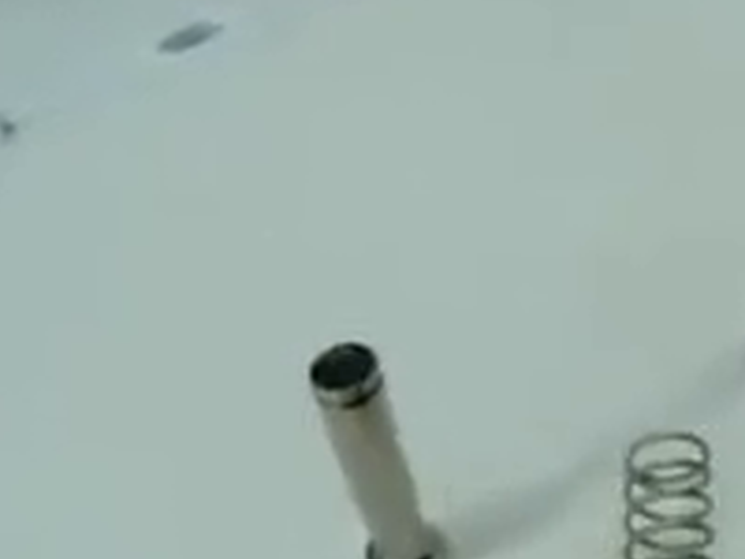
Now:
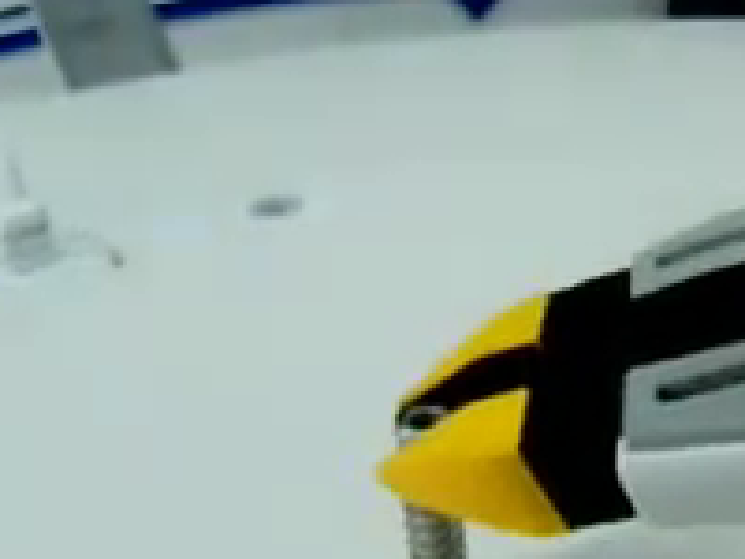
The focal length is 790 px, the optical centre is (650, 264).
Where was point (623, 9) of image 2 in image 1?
out of view
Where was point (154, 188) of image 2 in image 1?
[60, 43]
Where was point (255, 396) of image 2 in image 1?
[156, 275]
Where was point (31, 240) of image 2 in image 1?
out of view
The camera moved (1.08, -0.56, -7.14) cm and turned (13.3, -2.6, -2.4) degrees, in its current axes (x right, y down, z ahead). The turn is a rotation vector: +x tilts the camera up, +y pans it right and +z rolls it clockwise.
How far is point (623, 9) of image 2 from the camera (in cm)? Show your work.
Same point in image 1: out of view, so can't triangulate
Depth by eye ≈ 261.3 cm
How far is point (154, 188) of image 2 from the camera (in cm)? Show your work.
Same point in image 1: (60, 43)
Lens distortion: too large to triangulate
Depth by eye ≈ 50.6 cm
